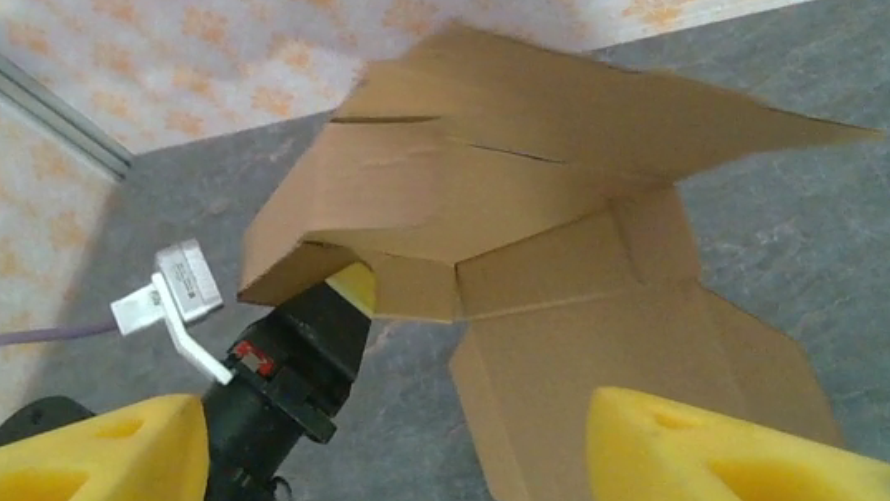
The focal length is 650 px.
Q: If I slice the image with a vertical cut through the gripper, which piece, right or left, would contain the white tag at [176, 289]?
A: left
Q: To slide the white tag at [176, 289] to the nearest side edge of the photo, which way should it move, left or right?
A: left
